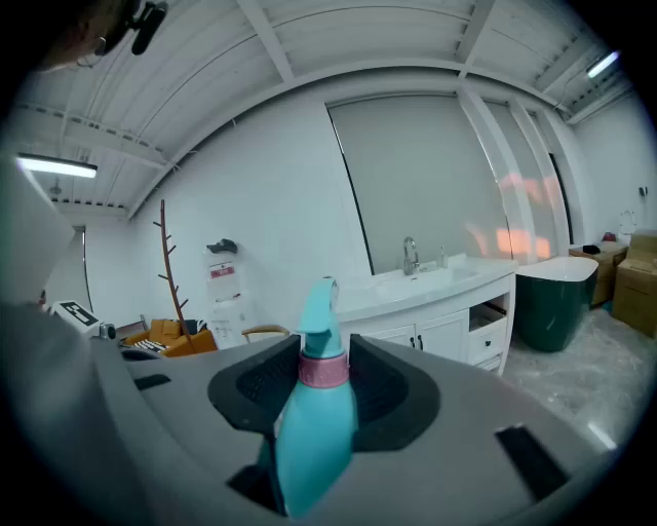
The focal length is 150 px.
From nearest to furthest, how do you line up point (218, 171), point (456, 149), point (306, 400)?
point (306, 400) < point (456, 149) < point (218, 171)

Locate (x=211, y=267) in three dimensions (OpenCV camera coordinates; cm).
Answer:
(-93.7, 5.8, 106.4)

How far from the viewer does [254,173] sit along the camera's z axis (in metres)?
1.238

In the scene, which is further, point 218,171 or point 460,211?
point 218,171

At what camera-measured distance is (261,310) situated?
1.277 m

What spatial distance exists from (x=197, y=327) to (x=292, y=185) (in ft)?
5.935

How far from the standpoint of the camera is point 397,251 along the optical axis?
1.220 metres

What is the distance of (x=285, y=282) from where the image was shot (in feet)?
4.023

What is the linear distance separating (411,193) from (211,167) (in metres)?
2.061

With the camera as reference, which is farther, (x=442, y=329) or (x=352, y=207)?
(x=352, y=207)

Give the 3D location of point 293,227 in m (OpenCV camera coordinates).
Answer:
(-0.288, -0.260, 1.196)

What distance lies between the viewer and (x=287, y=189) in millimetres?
1191

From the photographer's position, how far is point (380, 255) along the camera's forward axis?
1.243 metres

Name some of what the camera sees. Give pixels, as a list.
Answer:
- bottle (316, 433)

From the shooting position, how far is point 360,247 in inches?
44.09

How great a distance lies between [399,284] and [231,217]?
152.7cm

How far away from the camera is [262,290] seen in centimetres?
126.6

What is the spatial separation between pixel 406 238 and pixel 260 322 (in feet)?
4.499
